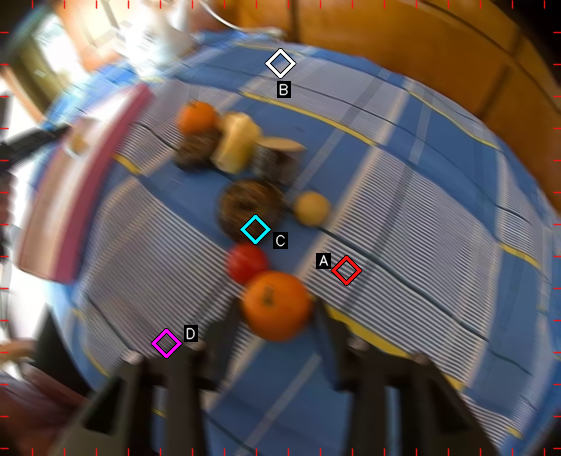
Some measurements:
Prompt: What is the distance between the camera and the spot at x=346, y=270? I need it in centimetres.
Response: 14

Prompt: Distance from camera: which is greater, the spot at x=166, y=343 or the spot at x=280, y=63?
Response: spot at x=280, y=63

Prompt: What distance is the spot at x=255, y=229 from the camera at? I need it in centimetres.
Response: 14

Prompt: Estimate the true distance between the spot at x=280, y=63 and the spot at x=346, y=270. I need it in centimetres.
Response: 30

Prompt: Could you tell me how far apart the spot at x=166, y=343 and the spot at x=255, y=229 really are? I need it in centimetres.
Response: 10

